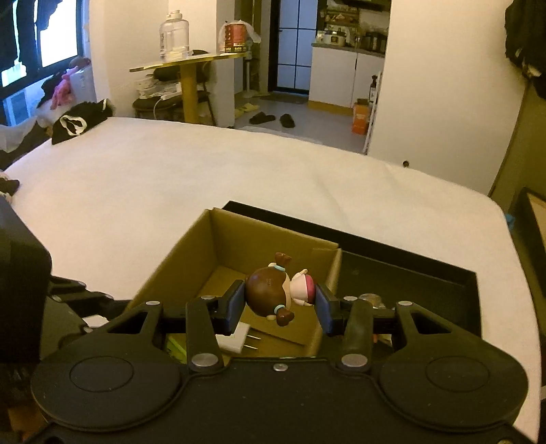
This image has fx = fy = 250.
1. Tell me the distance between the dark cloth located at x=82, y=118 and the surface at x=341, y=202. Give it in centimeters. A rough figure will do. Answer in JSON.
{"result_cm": 114}
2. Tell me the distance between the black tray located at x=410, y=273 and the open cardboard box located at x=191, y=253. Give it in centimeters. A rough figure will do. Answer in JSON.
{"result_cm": 29}
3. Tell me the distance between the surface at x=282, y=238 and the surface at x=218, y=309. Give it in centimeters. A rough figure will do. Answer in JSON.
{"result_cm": 17}
